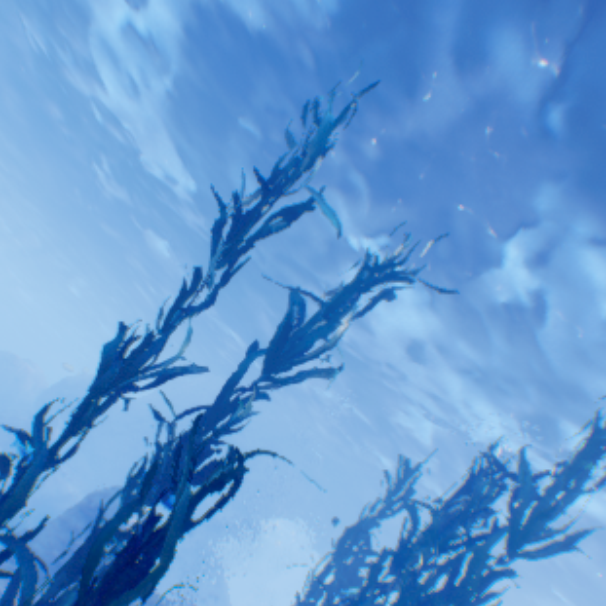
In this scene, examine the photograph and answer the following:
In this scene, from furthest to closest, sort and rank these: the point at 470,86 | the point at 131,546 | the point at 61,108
the point at 61,108, the point at 470,86, the point at 131,546

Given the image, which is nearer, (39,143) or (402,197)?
(402,197)

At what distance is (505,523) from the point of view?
6.85 m

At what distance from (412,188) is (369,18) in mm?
3569

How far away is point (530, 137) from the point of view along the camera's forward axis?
439 inches

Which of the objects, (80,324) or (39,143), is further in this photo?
(80,324)

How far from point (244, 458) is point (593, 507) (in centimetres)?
1783

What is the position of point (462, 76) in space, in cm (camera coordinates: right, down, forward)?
(252, -363, 1111)

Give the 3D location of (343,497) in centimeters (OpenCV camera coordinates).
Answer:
(193, 999, 3124)

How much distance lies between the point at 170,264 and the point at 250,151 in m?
10.9

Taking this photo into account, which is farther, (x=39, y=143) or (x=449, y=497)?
(x=39, y=143)

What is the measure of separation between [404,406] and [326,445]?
987 centimetres

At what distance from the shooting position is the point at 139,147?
20.3 m

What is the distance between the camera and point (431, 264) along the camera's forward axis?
49.7ft

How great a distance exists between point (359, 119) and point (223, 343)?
17893 mm

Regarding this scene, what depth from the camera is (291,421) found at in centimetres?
3154

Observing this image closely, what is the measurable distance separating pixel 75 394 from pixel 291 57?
2419 centimetres

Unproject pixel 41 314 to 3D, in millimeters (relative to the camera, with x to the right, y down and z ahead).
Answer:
(-26768, 1320, 60801)

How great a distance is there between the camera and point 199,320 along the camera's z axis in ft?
95.8

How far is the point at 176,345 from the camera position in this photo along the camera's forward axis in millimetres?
35342

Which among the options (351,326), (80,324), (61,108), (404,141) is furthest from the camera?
(80,324)

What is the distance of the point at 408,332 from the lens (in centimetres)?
1799

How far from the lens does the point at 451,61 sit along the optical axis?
11036 mm
